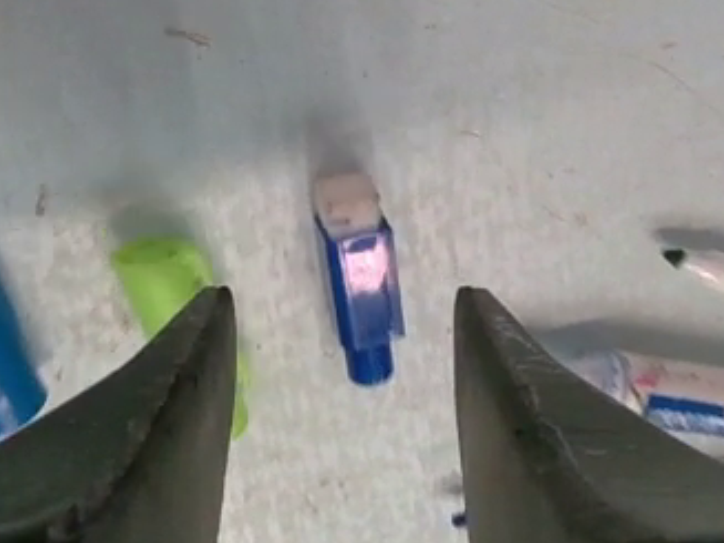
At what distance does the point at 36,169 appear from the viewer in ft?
0.518

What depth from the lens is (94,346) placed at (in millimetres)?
176

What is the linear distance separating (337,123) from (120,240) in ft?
0.142

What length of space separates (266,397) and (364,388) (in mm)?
20

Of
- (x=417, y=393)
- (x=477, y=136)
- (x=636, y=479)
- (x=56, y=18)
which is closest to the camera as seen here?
(x=636, y=479)

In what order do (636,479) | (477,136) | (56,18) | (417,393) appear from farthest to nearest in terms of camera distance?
(417,393) → (477,136) → (56,18) → (636,479)

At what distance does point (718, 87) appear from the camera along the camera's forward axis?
18.3 cm

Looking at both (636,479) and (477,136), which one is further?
(477,136)

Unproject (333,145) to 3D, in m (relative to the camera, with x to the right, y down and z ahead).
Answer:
(-0.005, -0.023, 0.169)

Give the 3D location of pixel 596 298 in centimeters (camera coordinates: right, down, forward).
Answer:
(4.9, 0.5, 19.9)

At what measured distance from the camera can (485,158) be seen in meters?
0.177

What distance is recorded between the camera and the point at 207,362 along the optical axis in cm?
13.2

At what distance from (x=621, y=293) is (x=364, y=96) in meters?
0.073

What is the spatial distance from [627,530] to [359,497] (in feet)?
0.466

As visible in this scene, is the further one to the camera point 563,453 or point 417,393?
point 417,393

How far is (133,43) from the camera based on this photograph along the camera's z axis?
5.99 inches

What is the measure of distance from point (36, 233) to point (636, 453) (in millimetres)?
114

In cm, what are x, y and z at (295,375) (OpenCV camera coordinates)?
(-1.3, 2.0, 18.9)

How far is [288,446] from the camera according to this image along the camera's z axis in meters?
0.197

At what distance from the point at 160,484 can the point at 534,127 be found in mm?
102

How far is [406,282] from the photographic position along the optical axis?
0.186 metres

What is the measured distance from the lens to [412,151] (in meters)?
0.173

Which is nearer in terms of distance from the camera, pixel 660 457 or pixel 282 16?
pixel 660 457
